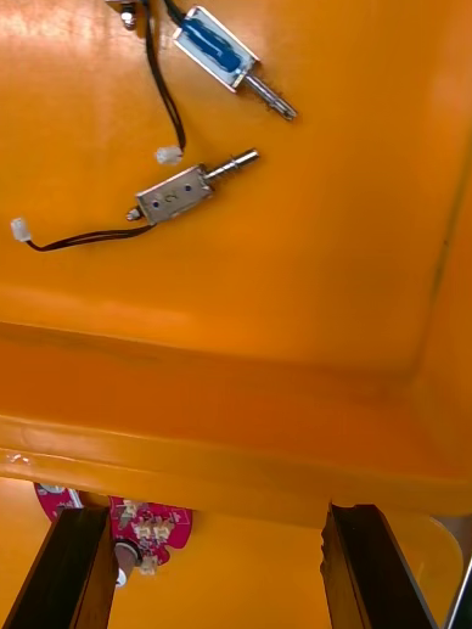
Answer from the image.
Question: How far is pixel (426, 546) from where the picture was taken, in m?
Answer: 0.179 m.

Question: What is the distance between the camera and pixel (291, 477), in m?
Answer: 0.174 m.

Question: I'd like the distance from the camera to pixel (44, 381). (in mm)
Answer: 196 mm.

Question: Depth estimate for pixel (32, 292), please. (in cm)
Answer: 22.7 cm.

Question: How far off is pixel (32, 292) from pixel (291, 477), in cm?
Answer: 14.6 cm.

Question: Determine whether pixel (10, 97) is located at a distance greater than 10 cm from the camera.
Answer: Yes.

